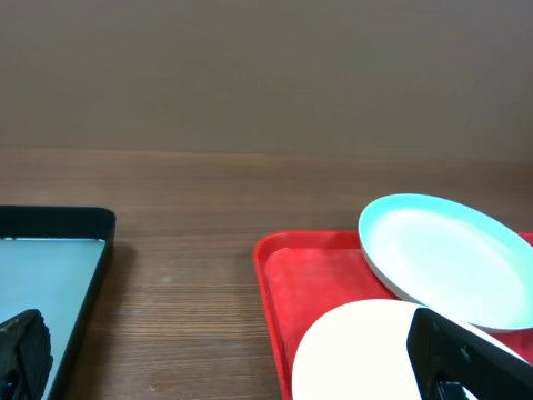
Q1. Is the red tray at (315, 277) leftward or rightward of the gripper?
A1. right

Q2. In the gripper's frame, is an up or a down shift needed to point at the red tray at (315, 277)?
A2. down

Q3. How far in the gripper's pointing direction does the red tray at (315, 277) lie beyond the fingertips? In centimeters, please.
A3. 22.1

